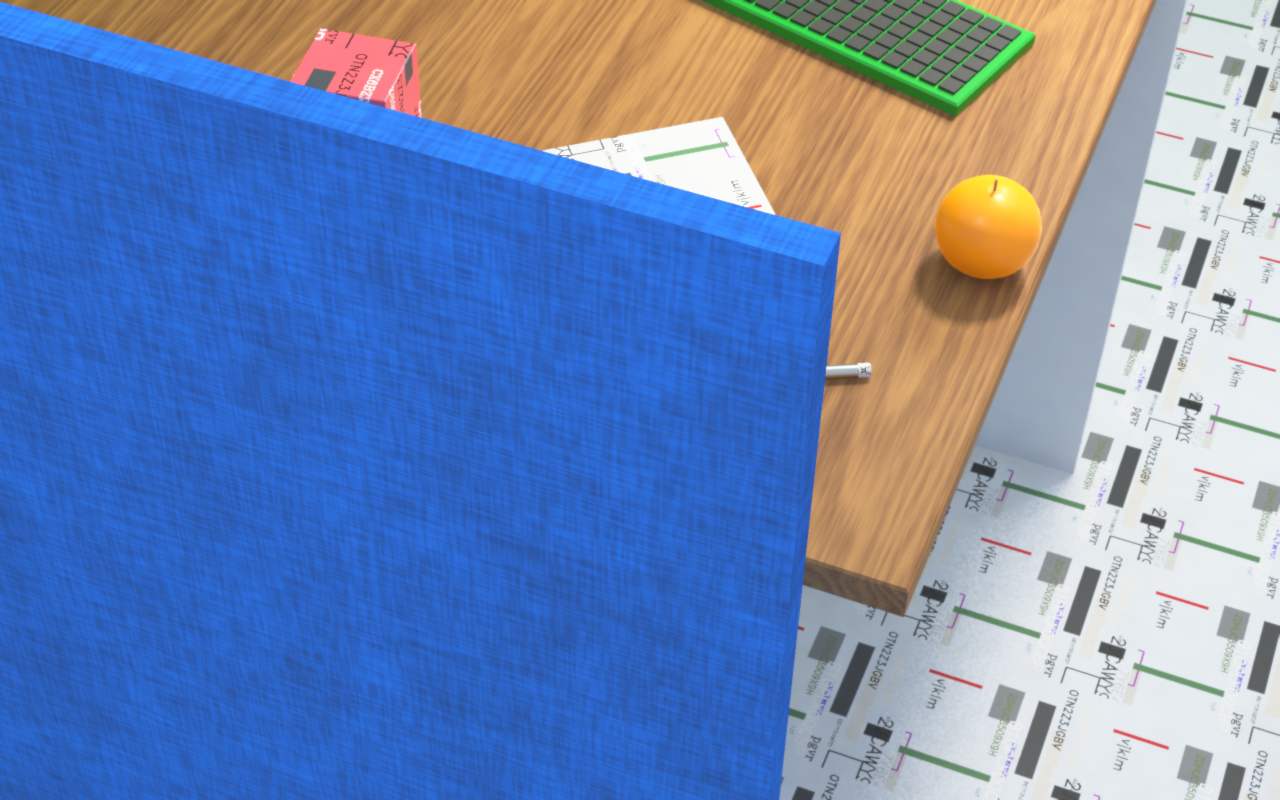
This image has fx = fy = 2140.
Depth comparison between the point at (1133,580) and the battery at (848,371): which is farther?
the point at (1133,580)

distance camera the point at (983,45)
(in meters)
about 1.84 meters

From the camera, how far is the point at (892,73), in meters?
about 1.82 meters

The point at (355,168) and the point at (1030,250): which one is nearer to the camera?
the point at (355,168)

distance from camera to the point at (970,47), in meters?
about 1.84 meters

How far from the camera would you say the point at (961,27) is, in meters?
about 1.86 meters

